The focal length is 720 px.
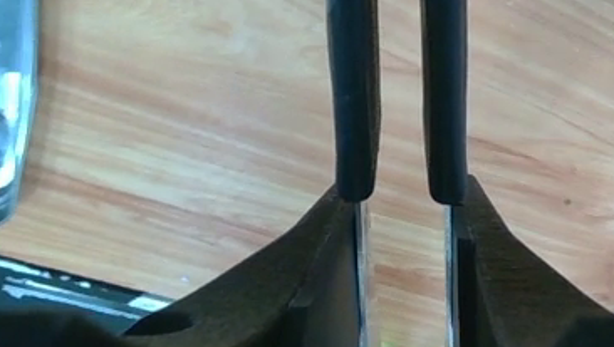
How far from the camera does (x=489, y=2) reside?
0.828ft

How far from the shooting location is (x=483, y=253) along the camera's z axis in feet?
0.32

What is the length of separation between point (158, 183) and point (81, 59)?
69mm

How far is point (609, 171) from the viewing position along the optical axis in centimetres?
31.0

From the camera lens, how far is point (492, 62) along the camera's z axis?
271 mm

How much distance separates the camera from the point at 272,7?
10.32 inches

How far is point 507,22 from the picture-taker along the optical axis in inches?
10.15

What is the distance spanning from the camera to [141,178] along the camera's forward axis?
331mm

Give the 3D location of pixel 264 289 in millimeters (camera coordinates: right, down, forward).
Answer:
(-5, 14, 90)

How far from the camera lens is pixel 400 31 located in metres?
0.26

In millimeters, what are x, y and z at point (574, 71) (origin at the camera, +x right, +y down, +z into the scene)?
(106, -40, 272)

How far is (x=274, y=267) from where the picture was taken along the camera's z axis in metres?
0.10

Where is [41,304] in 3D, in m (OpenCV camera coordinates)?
(-0.130, 0.064, 0.401)

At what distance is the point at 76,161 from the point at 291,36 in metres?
0.12

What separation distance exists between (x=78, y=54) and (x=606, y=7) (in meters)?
0.20

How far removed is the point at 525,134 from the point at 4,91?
0.21 metres

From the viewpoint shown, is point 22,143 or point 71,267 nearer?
point 22,143

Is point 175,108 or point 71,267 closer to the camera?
point 175,108

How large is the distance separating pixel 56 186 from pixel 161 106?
71 millimetres

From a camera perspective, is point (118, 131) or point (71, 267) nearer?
point (118, 131)

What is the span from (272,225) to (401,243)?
62 mm
